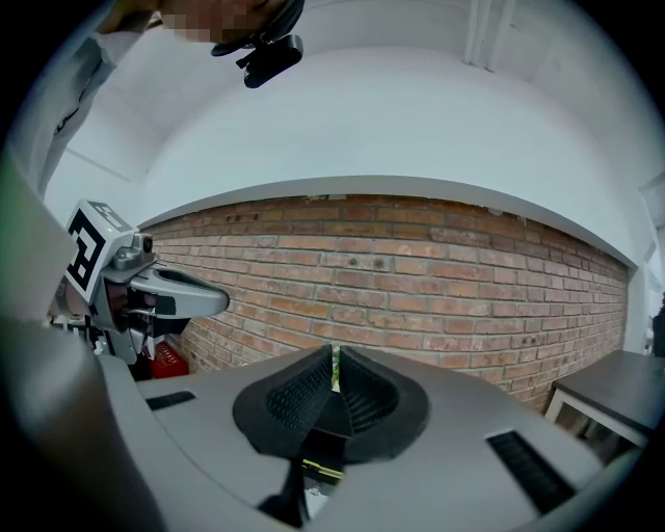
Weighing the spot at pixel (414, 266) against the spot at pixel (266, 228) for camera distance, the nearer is the spot at pixel (414, 266).
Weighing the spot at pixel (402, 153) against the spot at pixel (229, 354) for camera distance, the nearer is the spot at pixel (402, 153).
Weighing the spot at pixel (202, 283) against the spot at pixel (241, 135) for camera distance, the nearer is the spot at pixel (202, 283).
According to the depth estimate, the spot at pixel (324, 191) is 531 mm from the camera.
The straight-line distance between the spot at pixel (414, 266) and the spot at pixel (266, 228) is 607 mm.
